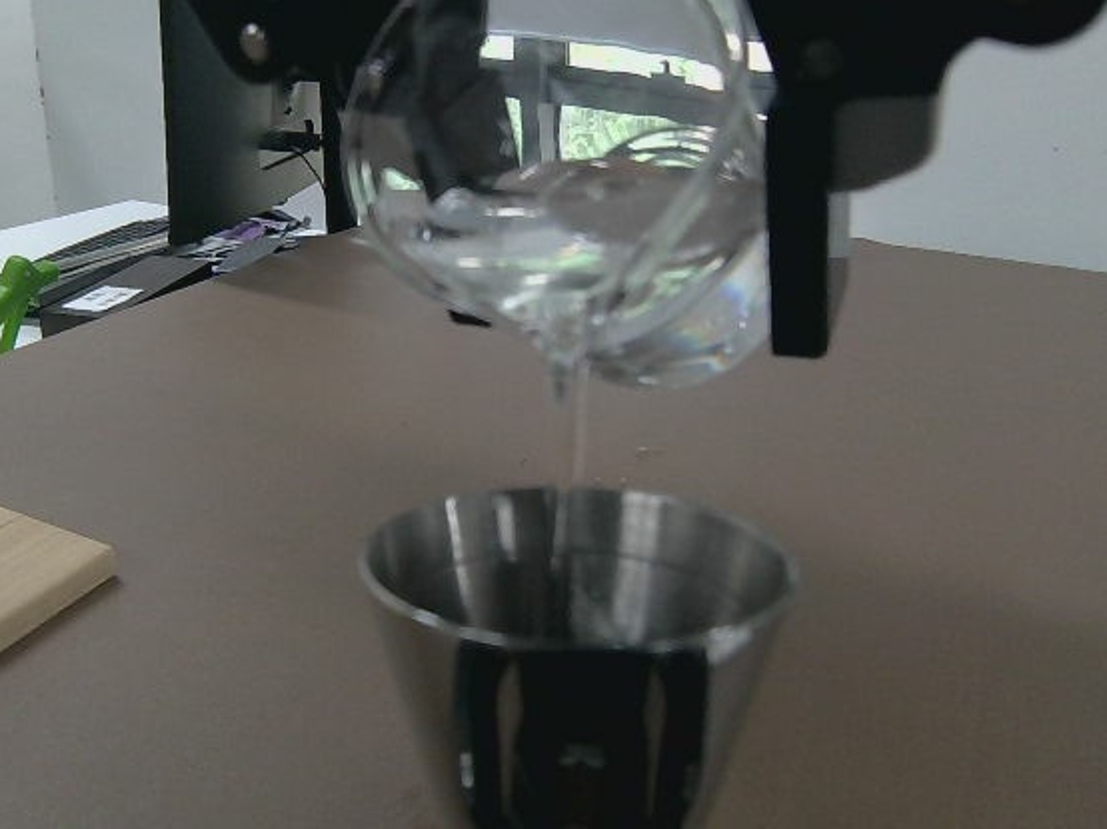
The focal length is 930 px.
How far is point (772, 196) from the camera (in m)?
0.112
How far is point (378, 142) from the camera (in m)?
0.114
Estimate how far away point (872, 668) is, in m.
0.424
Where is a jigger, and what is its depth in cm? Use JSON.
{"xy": [592, 710], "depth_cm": 10.1}
